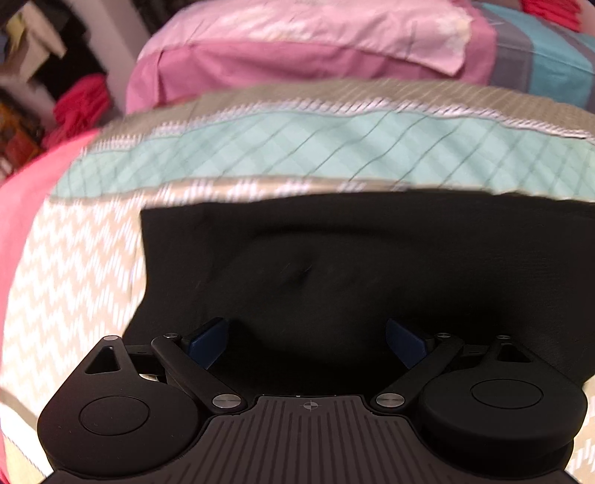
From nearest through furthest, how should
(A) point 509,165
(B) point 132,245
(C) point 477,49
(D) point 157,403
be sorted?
(D) point 157,403 → (A) point 509,165 → (B) point 132,245 → (C) point 477,49

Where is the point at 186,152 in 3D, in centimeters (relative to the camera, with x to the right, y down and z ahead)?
(-12.2, -10.0, 24.8)

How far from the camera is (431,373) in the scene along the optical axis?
73 mm

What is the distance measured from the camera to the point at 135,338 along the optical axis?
162 millimetres

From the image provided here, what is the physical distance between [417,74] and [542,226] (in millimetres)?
576

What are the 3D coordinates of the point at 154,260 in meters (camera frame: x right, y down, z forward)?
(-0.122, 0.007, 0.197)

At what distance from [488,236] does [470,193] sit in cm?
3.7

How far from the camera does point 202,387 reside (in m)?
0.068

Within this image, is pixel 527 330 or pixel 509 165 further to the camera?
pixel 509 165

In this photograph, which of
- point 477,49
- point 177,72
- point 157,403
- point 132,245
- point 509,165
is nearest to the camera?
point 157,403

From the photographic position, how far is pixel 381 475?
0.123 ft

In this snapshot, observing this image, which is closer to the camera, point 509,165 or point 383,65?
point 509,165

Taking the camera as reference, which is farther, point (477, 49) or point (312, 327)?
point (477, 49)

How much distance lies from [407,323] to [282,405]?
8.6cm

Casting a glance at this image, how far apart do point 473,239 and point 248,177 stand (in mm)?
177

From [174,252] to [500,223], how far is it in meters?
0.247

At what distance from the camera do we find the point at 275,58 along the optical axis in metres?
0.554

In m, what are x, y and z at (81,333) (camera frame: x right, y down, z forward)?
(-0.219, 0.080, 0.194)

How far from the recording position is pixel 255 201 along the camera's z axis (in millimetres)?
203

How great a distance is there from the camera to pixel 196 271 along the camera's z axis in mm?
188

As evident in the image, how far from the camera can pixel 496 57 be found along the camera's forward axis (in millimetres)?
433

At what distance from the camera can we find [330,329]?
158mm

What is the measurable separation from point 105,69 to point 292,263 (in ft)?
6.458
